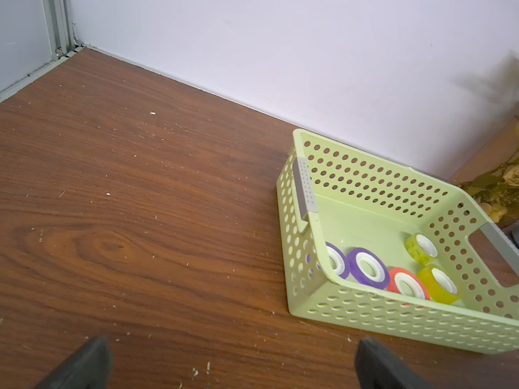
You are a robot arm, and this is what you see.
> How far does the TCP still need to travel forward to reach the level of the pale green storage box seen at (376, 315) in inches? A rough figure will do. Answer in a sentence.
To be level with the pale green storage box seen at (376, 315), the gripper must still advance 4 inches.
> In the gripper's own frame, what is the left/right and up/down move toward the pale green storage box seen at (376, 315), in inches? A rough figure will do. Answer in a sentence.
To line the gripper up with the pale green storage box seen at (376, 315) in its own frame, it should move 5 inches right and 4 inches down.
